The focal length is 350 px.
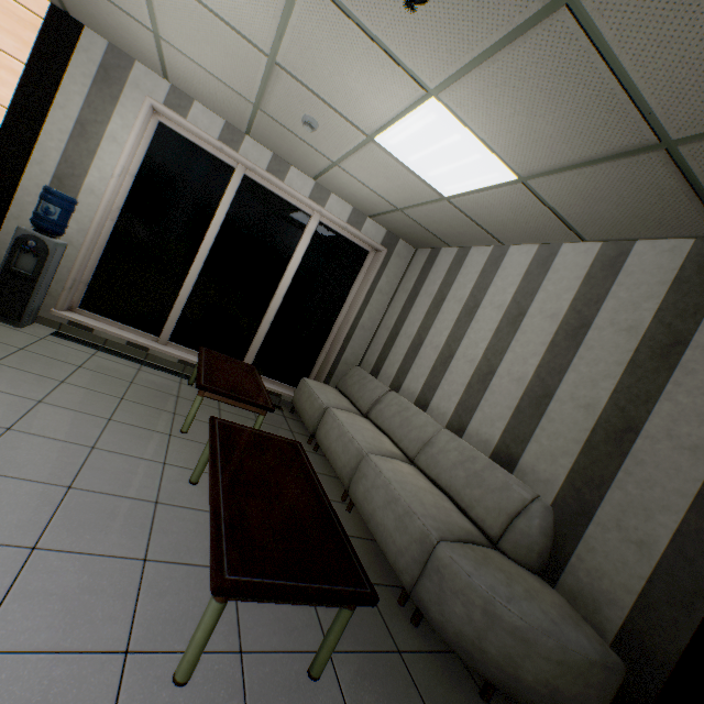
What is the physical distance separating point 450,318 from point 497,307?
2.31 ft

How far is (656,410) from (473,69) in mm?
2451

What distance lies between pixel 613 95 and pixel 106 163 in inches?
195

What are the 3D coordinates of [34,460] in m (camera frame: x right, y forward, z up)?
(-2.00, 2.22, -0.68)

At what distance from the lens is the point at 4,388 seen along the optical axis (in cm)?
277

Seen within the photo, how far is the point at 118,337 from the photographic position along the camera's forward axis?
466 cm

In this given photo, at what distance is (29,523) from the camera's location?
71.4 inches

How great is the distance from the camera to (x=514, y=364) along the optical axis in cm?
343

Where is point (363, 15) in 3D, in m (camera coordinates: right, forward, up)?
(0.07, 2.05, 1.96)

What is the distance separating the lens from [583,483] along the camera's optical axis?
100 inches

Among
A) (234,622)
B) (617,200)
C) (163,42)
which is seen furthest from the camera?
(163,42)

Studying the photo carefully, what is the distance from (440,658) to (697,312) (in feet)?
9.28

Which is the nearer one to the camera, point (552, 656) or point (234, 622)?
point (234, 622)

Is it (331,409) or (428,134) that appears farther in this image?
(331,409)

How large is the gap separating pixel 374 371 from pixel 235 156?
3557 millimetres

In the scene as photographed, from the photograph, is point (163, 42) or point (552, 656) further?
point (163, 42)

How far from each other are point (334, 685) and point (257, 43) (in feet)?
13.9

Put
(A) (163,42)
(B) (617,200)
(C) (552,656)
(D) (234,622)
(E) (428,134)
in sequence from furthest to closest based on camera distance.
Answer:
(A) (163,42) → (E) (428,134) → (B) (617,200) → (C) (552,656) → (D) (234,622)

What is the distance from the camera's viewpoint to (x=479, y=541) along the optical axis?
8.66 feet

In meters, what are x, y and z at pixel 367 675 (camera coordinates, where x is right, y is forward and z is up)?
(0.09, 1.88, -1.73)

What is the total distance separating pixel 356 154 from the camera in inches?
146

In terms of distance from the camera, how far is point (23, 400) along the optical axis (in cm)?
274

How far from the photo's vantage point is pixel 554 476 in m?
2.73
